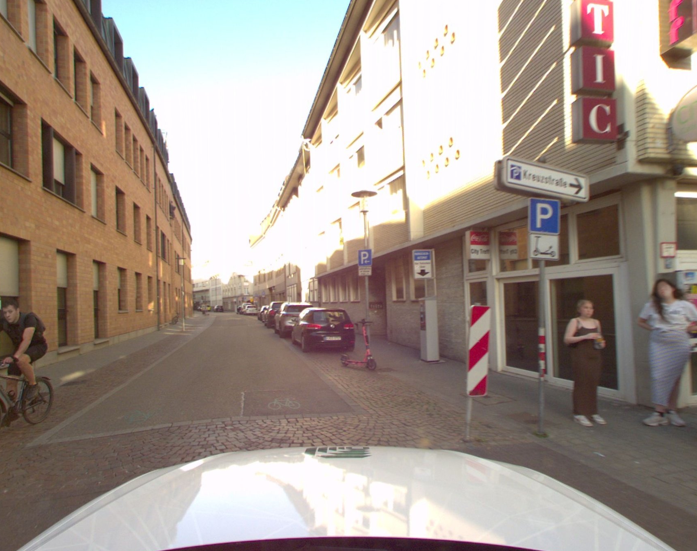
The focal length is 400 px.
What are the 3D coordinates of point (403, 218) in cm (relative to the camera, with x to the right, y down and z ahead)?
(173, -179, 1297)

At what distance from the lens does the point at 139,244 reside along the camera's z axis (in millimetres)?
21781

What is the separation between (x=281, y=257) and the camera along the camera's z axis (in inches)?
1815

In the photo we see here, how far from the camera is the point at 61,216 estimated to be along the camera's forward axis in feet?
40.9

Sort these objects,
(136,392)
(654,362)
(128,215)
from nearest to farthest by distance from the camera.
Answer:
(654,362)
(136,392)
(128,215)

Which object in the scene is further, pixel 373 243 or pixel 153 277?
pixel 153 277

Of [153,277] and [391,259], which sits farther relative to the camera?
[153,277]

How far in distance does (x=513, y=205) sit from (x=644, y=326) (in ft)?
10.7

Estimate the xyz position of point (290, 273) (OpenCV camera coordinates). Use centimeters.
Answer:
(-589, -9, 3920)

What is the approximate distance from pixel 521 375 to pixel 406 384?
226 cm

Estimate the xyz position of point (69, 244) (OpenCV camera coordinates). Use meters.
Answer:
(-9.45, -1.02, 13.01)

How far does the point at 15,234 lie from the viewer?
989cm

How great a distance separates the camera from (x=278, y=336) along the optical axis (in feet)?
61.5

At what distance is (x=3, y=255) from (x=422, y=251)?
35.4ft

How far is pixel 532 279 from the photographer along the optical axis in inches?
305

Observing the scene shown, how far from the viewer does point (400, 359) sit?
11.0 metres

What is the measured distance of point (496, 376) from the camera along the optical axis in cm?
799

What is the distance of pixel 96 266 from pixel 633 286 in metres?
17.8

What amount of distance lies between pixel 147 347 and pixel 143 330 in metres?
6.80

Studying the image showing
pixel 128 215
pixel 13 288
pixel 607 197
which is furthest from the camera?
pixel 128 215

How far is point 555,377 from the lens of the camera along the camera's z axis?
23.1ft

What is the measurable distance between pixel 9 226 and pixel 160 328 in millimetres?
17044

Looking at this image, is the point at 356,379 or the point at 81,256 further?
the point at 81,256
